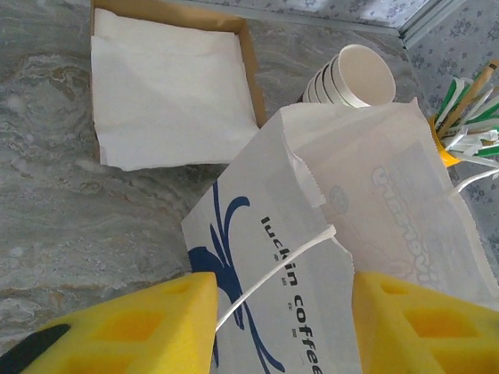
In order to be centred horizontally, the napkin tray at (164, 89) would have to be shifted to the right.
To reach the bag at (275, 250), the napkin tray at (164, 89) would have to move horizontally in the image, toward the right.
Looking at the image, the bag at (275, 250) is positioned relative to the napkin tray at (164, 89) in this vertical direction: down.
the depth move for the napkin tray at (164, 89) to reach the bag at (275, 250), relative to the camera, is closer
